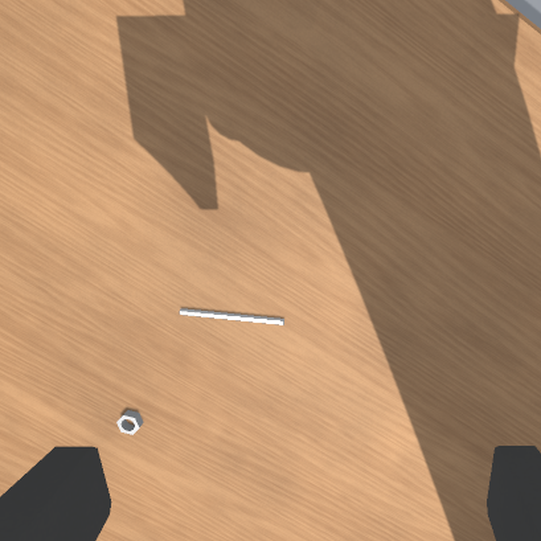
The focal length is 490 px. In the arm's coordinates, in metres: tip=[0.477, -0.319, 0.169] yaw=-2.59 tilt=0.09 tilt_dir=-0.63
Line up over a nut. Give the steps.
Nut: pixel (126, 425)
Going straight down, the gripper lands at: (332, 294)
Gap right in the image ≈ -0.101 m
Gap up in the image ≈ -0.065 m
Image right, in the arm's axes = (cos(yaw), sin(yaw)) = (cos(-2.59), sin(-2.59)) = (-0.852, -0.524)
Image up, in the arm's axes = (-sin(yaw), cos(yaw)) = (0.524, -0.852)
Move = gap right × image right + gap up × image up = -0.101 × (-0.852, -0.524) + (-0.065) × (0.524, -0.852) = (0.052, 0.108) m
New position = tip + move = (0.477, -0.319) + (0.052, 0.108) = (0.529, -0.211) m
Distance to move = √(0.052² + 0.108²) = 0.120 m
Lined up already (within 0.02 m)? 0.120 ≥ 0.02, so no
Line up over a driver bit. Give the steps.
Driver bit: pixel (232, 316)
Going straight down, the gripper lands at: (332, 294)
Gap right in the image ≈ -0.044 m
Gap up in the image ≈ -0.009 m
Image right, in the arm's axes = (cos(yaw), sin(yaw)) = (cos(-2.59), sin(-2.59)) = (-0.852, -0.524)
Image up, in the arm's axes = (-sin(yaw), cos(yaw)) = (0.524, -0.852)
Move = gap right × image right + gap up × image up = -0.044 × (-0.852, -0.524) + (-0.009) × (0.524, -0.852) = (0.033, 0.031) m
New position = tip + move = (0.477, -0.319) + (0.033, 0.031) = (0.510, -0.288) m
Distance to move = √(0.033² + 0.031²) = 0.045 m
Lined up already (within 0.02 m)? 0.045 ≥ 0.02, so no
